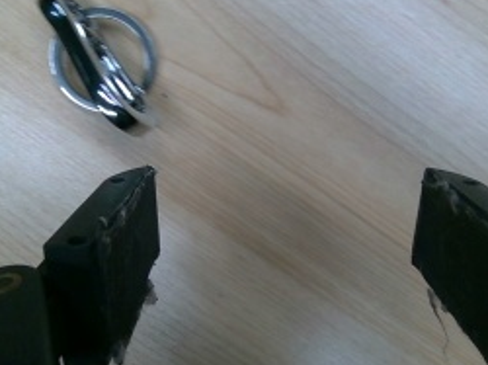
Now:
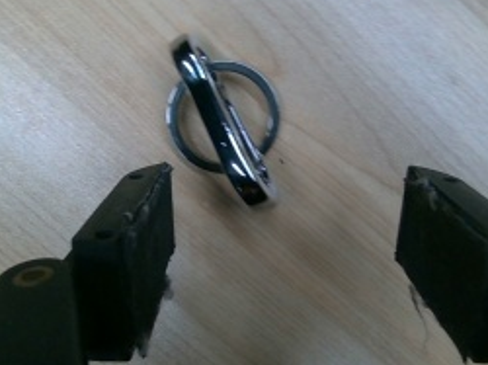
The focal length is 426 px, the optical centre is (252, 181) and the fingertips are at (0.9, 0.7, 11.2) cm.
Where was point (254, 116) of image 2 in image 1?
[133, 56]
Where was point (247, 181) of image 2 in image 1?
[119, 110]
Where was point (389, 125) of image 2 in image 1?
[259, 51]
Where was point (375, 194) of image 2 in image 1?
[255, 115]
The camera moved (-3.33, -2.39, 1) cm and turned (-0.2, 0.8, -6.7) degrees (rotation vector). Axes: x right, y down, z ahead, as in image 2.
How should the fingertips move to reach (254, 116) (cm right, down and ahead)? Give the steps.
Match in image 1: (133, 56)
Lens distortion: small
Corrected for the turn = (133, 56) rotated by (0.2, -0.8, 6.7) degrees = (142, 40)
Shift in x = 142 - 254 = -112 px
Pixels from centre = 142 - 252 = -110 px
Depth = (focal length * move right - pixels from centre * move ahead) / shift = (426 * (-3.33) - (-110) * 1) / (-112) = (-1418.58 - (-110)) / (-112) = -1308.58 / (-112) = 11.7 cm
Right of the camera = (x - centre x) * depth / focal length = (254 - 252) * 11.7 / 426 = 0.1 cm
Down from the camera = (y - centre y) * depth / focal length = (116 - 181) * 11.7 / 426 = -1.8 cm
Offset = (right, down, depth) - fingertips = (0.1, -1.8, 11.7) - (0.9, 0.7, 11.2) = (-0.8, -2.5, 0.5) cm
Between the fingers? no
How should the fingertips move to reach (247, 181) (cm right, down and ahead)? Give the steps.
Match in image 1: (119, 110)
Lens distortion: small
Corrected for the turn = (119, 110) rotated by (0.2, -0.8, 6.7) degrees = (122, 93)
Shift in x = 122 - 247 = -125 px
Pixels from centre = 122 - 252 = -130 px
Depth = (focal length * move right - pixels from centre * move ahead) / shift = (426 * (-3.33) - (-130) * 1) / (-125) = (-1418.58 - (-130)) / (-125) = -1288.58 / (-125) = 10.3 cm
Right of the camera = (x - centre x) * depth / focal length = (247 - 252) * 10.3 / 426 = -0.1 cm
Down from the camera = (y - centre y) * depth / focal length = (181 - 181) * 10.3 / 426 = 0.0 cm
Offset = (right, down, depth) - fingertips = (-0.1, 0.0, 10.3) - (0.9, 0.7, 11.2) = (-1.0, -0.7, -0.9) cm
Between the fingers? yes
